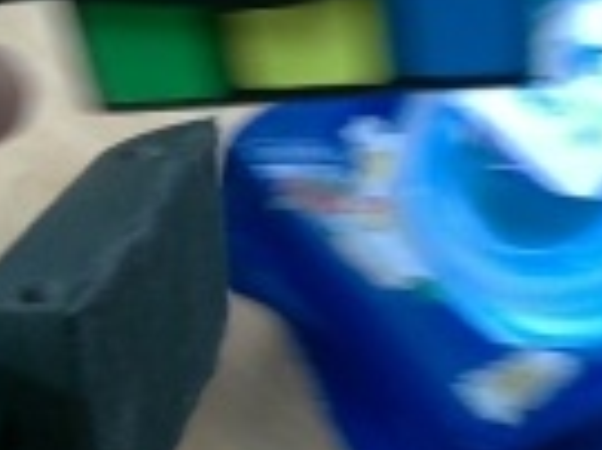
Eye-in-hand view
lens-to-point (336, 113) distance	24.4 centimetres.
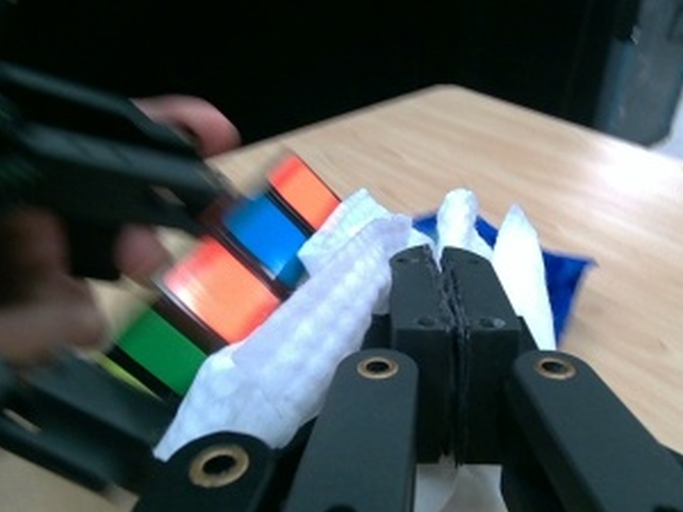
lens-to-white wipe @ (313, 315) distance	8.1 centimetres.
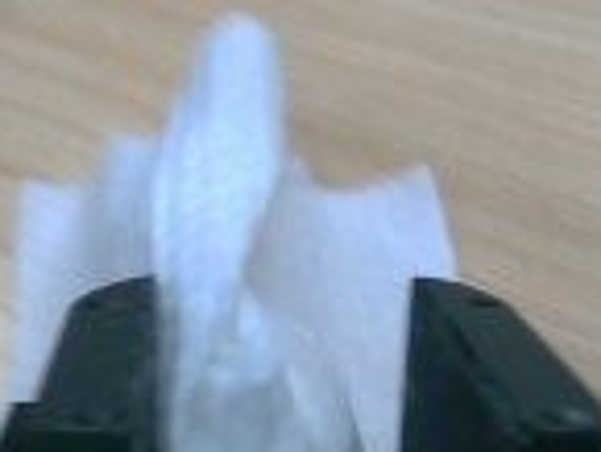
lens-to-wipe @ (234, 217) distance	12.0 centimetres.
